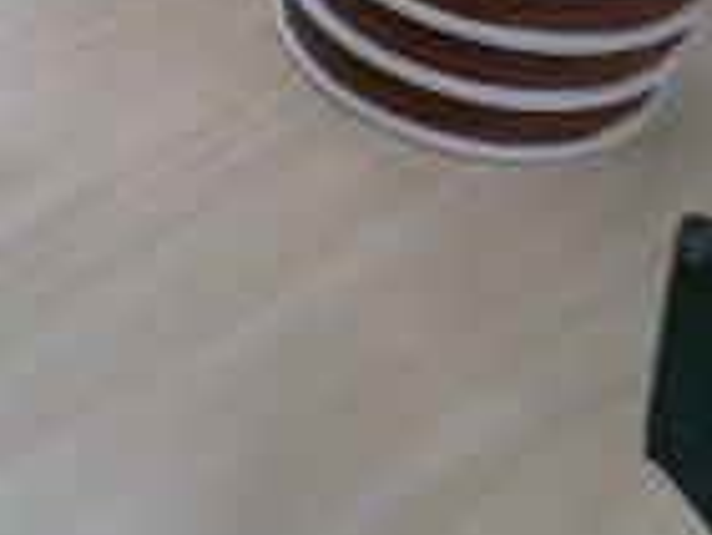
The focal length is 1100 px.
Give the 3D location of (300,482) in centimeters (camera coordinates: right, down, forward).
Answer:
(-1.0, 3.4, 17.5)

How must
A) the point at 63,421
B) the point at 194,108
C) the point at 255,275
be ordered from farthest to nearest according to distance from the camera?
the point at 194,108 → the point at 255,275 → the point at 63,421

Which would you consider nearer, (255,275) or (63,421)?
(63,421)

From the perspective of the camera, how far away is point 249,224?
0.207 metres

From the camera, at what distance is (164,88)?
0.226 metres

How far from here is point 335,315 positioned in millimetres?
198

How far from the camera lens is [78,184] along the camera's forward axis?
0.204 meters

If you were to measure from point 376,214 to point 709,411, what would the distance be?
0.121 m

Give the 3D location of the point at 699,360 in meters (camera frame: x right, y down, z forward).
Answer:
(0.028, 0.008, 0.100)

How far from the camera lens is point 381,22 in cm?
21.6

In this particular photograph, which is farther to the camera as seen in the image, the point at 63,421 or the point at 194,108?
the point at 194,108

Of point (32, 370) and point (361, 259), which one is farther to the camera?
point (361, 259)

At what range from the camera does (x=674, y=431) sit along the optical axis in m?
0.104

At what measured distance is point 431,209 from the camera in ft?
0.717

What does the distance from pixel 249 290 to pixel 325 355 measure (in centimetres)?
1.8

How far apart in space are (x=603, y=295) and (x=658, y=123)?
0.053m

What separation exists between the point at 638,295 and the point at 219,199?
0.259ft

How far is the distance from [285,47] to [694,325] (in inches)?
6.18

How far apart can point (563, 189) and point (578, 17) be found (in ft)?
0.125

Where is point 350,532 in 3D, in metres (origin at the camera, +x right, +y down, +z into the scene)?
(-0.002, 0.040, 0.172)

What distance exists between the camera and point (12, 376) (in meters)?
0.175

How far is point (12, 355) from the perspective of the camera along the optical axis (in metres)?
0.177

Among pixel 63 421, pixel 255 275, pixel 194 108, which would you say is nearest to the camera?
pixel 63 421
